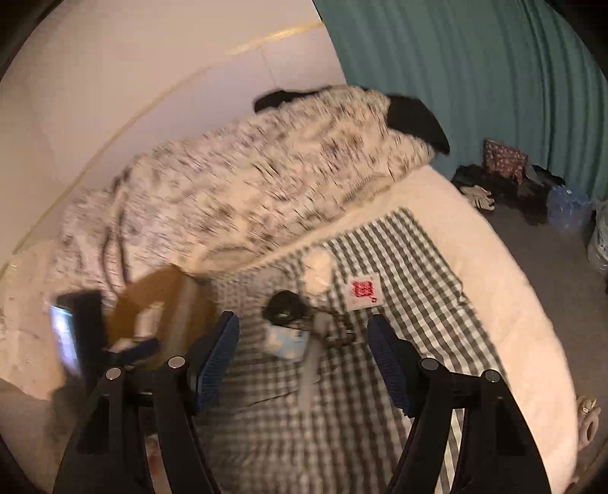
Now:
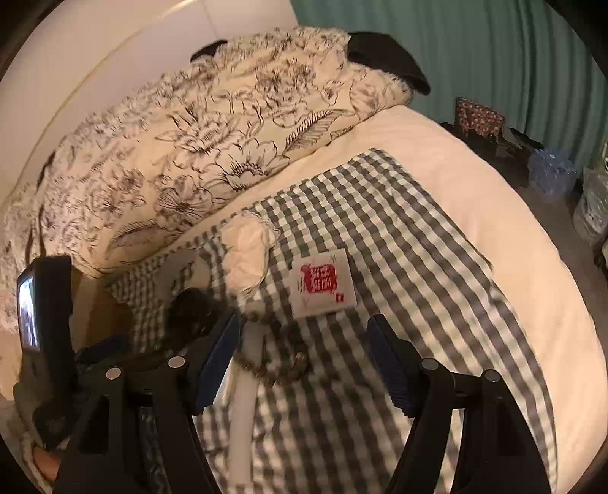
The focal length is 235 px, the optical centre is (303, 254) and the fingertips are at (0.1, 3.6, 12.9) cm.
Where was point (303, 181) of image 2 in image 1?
[354, 228]
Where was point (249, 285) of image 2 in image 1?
[321, 291]
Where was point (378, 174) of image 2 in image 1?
[402, 227]
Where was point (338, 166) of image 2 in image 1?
[377, 219]
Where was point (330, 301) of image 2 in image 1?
[368, 302]
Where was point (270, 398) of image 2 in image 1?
[329, 357]
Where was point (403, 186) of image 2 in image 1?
[416, 235]
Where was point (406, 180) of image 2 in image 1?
[419, 232]
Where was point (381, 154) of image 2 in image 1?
[406, 212]
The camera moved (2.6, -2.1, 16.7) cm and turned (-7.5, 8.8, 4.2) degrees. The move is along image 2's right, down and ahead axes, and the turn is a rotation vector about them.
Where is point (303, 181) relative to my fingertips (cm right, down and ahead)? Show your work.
Match in image 1: (354, 228)
Lens distortion: too large to triangulate
Estimated depth ≈ 31.1 cm
Right of the camera ≈ -0.1 cm
Down from the camera ≈ -10.1 cm
From the fingertips = (right, down, depth) − fingertips = (-0.1, -10.1, 31.1) − (0.1, 3.6, 12.9) = (-0.2, -13.7, 18.2) cm
Between the fingers? no
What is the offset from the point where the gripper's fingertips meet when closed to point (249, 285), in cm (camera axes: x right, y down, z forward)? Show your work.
Match in image 1: (321, 291)
Lens distortion: small
Without the rotation = (321, 291) rotated by (7.5, -8.8, -4.2) degrees = (286, 260)
Parallax in x = 286 − 249 = 37 px
Pixels from centre = 286 − 303 = -17 px
Depth = (focal length × move right − pixels from centre × move ahead) ÷ parallax = (235 × 2.6 − (-17) × 16.7) ÷ 37 = (611 − (-283.9)) ÷ 37 = 894.9 ÷ 37 = 24.2 cm
Right of the camera = (x − centre x) × depth ÷ focal length = (249 − 303) × 24.2 ÷ 235 = -5.6 cm
Down from the camera = (y − centre y) × depth ÷ focal length = (285 − 254) × 24.2 ÷ 235 = 3.2 cm
From the fingertips = (right, down, depth) − fingertips = (-5.6, 3.2, 24.2) − (0.1, 3.6, 12.9) = (-5.7, -0.4, 11.3) cm
Between the fingers? no
